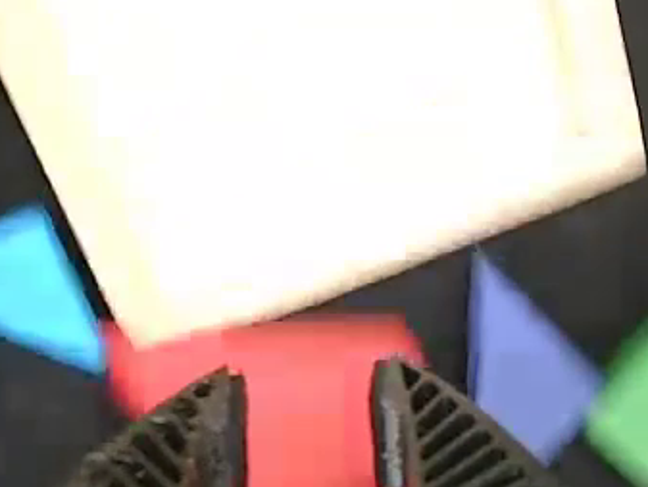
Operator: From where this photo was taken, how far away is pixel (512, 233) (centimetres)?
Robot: It's 21.0 centimetres away.
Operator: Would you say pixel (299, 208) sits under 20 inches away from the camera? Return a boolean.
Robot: true
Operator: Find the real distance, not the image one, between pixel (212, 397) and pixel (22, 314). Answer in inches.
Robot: The distance is about 3.3 inches.
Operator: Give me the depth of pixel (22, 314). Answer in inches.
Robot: It's 7.4 inches away.
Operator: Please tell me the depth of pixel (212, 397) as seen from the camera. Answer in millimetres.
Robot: Roughly 120 millimetres.
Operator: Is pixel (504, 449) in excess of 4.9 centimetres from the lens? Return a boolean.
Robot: true
